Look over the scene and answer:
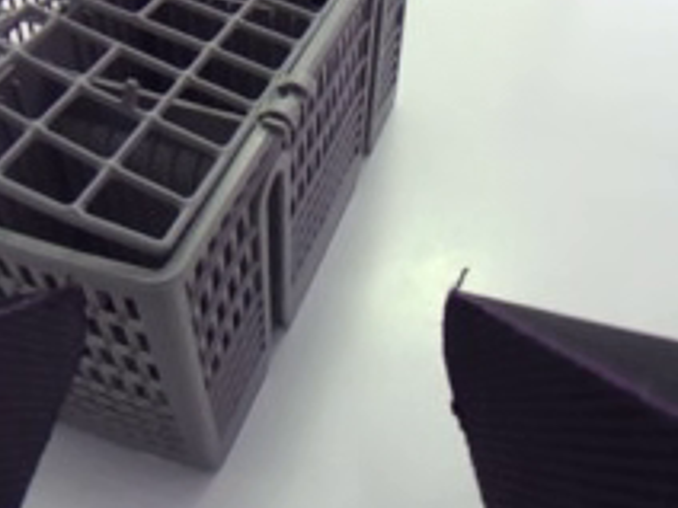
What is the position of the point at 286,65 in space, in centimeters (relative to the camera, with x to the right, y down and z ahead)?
(-1.3, -4.6, 17.4)

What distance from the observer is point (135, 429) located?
0.707 ft

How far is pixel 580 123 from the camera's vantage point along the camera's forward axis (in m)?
0.350

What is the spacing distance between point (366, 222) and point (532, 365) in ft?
0.769

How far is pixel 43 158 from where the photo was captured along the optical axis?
15.4 centimetres

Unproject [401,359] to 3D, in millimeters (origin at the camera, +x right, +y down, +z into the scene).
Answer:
(23, 39, 266)

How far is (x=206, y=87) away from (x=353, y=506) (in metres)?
0.144

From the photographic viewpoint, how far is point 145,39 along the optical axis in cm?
18.7

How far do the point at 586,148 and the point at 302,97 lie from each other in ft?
0.702

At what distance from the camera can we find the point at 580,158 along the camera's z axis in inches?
13.17

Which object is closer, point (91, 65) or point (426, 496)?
point (91, 65)

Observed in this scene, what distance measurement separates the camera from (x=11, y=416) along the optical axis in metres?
0.082

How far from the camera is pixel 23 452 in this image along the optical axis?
8.6cm

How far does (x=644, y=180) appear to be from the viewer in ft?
1.074

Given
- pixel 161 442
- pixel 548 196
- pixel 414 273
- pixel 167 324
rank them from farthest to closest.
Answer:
pixel 548 196, pixel 414 273, pixel 161 442, pixel 167 324

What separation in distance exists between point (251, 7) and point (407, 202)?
0.142 m

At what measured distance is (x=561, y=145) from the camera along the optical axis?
339 mm

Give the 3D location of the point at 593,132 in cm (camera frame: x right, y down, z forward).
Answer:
(12.9, -5.7, 34.7)

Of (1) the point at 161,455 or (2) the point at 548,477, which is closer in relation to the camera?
(2) the point at 548,477

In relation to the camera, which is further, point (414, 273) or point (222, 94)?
point (414, 273)

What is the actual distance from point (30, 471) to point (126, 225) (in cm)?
6.7

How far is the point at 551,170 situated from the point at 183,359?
0.223 m

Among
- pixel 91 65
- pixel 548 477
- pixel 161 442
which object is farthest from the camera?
pixel 161 442
